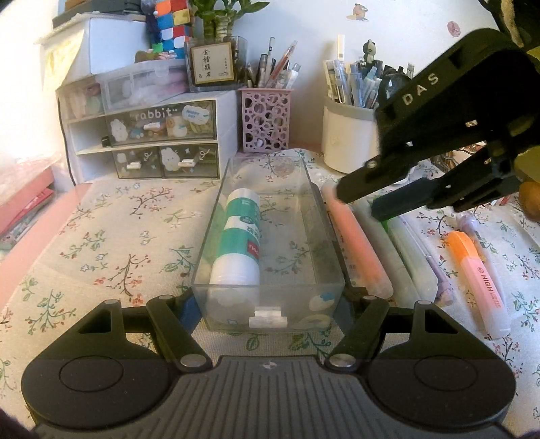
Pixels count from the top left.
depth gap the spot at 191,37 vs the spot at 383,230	74 mm
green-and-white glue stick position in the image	240,240
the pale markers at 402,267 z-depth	155 mm
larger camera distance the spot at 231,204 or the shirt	not in frame
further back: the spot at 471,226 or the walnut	no walnut in view
